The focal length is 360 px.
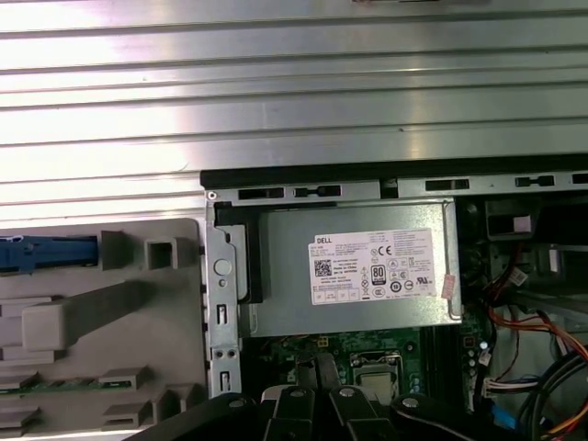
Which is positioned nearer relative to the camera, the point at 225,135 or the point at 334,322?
the point at 334,322

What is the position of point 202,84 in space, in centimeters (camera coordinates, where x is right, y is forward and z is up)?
(-9.8, 38.5, 14.9)

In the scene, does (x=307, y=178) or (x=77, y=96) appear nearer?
(x=307, y=178)

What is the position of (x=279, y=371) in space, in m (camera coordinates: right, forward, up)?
(-0.014, 0.355, -0.144)

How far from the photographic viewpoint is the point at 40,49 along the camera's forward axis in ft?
1.253

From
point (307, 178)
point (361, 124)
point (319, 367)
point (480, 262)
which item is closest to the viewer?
point (319, 367)

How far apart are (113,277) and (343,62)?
1.084 feet

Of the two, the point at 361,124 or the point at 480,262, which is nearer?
the point at 480,262

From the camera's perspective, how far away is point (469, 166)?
0.216 m

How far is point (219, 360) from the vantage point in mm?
204

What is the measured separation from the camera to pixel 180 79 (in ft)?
1.262

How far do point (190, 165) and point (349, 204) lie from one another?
22.1 cm

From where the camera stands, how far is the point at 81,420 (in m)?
0.361

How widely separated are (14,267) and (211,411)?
21.4 cm

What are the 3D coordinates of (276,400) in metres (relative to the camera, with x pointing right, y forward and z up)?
(-0.006, 0.110, -0.053)

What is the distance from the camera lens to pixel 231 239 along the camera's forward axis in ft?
0.685

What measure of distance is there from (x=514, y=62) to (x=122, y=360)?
523 mm

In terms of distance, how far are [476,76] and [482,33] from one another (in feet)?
0.161

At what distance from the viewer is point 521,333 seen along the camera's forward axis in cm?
36.1

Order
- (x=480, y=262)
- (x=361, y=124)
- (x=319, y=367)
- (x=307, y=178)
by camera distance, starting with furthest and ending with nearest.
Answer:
1. (x=361, y=124)
2. (x=480, y=262)
3. (x=307, y=178)
4. (x=319, y=367)

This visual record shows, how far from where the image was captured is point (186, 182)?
381mm

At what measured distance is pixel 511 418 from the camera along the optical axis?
0.322 m

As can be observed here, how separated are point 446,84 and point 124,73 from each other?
0.346 metres
